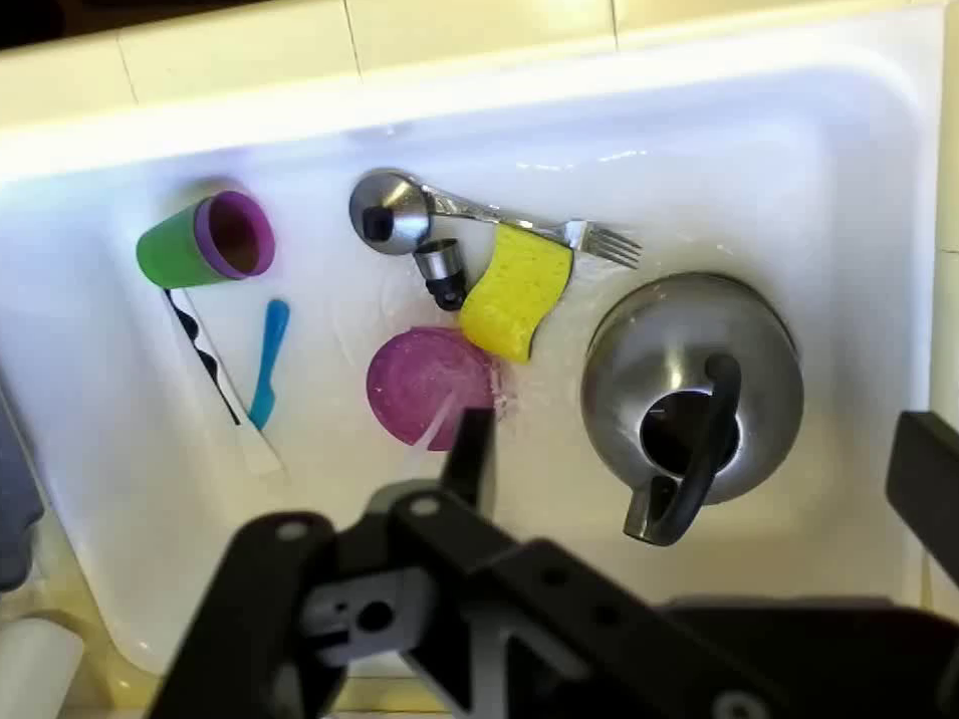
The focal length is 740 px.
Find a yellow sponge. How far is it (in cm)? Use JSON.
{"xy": [516, 291], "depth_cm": 65.5}
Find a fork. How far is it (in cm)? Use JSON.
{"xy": [598, 240], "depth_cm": 63.5}
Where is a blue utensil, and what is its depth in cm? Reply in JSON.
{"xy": [269, 363], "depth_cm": 74.2}
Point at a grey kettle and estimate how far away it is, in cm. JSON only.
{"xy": [694, 387], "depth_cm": 55.0}
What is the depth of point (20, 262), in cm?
62.4
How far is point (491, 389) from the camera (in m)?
0.673
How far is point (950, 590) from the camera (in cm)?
53.1
